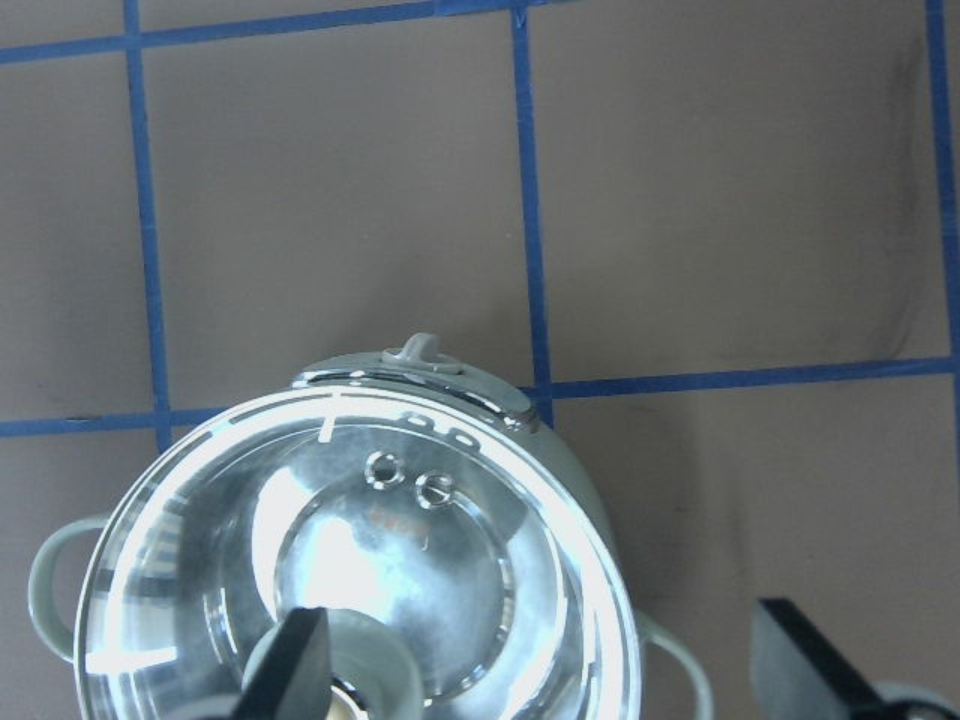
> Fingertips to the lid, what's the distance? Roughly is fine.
Approx. 23 cm.
